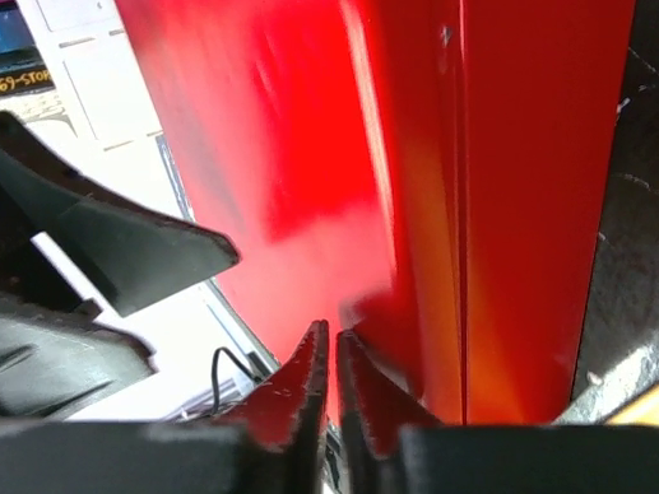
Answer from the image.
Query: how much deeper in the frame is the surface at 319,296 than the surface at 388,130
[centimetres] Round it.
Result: 6
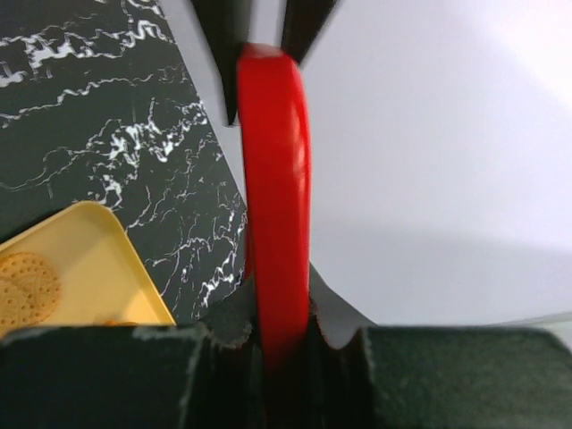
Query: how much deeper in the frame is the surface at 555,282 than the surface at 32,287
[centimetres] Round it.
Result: 48
